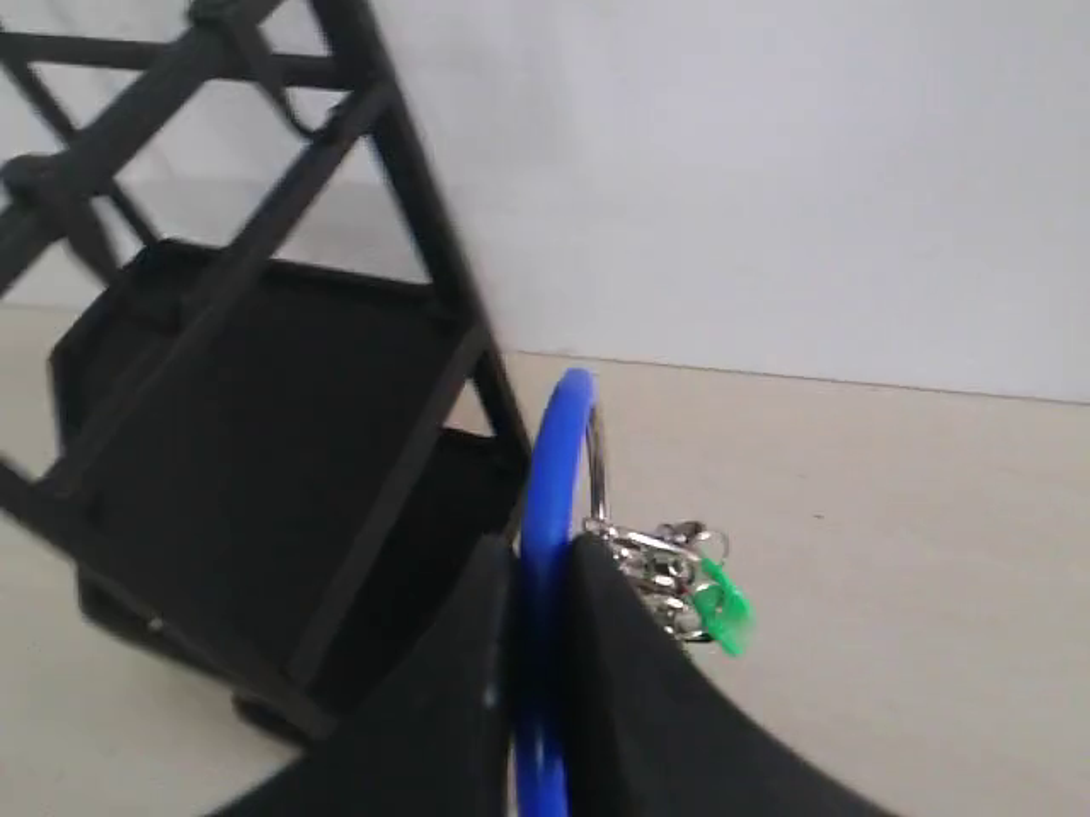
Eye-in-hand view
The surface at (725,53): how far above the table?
260 millimetres.
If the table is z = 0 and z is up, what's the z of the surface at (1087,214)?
166 millimetres.
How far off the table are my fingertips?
381 millimetres.
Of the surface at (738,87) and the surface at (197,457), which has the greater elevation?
The surface at (738,87).
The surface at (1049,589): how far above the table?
0 millimetres.
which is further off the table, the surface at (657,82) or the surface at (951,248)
The surface at (657,82).
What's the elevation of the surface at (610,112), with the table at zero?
225 millimetres.
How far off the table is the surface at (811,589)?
0 millimetres.
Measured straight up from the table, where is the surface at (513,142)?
204 millimetres.
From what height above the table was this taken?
493 millimetres.
